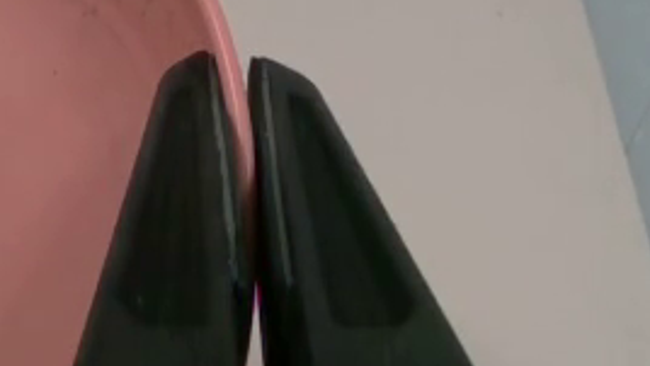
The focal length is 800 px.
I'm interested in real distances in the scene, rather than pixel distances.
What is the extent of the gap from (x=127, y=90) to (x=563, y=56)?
50.2 centimetres

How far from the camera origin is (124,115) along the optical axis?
142 mm

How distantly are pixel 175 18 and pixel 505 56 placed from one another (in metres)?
0.487

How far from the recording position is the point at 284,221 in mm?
97

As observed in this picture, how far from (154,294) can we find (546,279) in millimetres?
405

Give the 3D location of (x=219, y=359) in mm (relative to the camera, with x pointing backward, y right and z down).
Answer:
(-78, -10, 17)

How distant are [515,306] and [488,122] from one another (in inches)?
5.93

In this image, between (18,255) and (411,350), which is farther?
(18,255)

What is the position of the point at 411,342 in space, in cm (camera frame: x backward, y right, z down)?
(-8.5, 0.8, 1.6)

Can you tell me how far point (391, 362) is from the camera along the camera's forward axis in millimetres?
83

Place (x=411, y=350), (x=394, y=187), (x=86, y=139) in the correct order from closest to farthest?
(x=411, y=350), (x=86, y=139), (x=394, y=187)

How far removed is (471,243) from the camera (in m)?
0.473

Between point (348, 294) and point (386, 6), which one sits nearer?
point (348, 294)

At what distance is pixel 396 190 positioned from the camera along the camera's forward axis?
1.620 feet

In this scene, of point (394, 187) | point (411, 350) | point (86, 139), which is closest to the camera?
point (411, 350)

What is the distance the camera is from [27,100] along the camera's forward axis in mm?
153

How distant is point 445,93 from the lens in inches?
22.26

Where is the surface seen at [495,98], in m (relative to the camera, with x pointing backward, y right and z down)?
(-0.567, 0.114, -0.059)

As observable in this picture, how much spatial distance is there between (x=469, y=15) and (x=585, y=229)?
20.0cm

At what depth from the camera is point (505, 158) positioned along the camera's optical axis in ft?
1.735

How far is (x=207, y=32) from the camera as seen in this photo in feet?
0.386

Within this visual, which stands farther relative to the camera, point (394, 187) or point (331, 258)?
point (394, 187)

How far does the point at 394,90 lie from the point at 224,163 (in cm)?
46.8
